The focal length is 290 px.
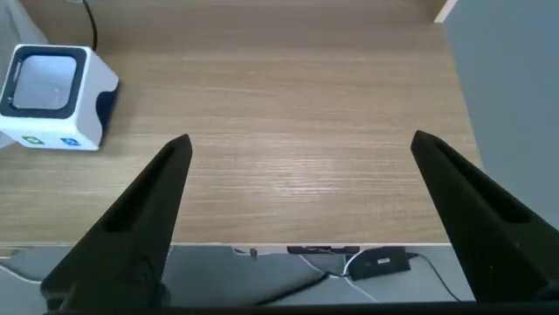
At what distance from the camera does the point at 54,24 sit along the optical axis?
0.426 metres

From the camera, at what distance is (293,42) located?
441 millimetres
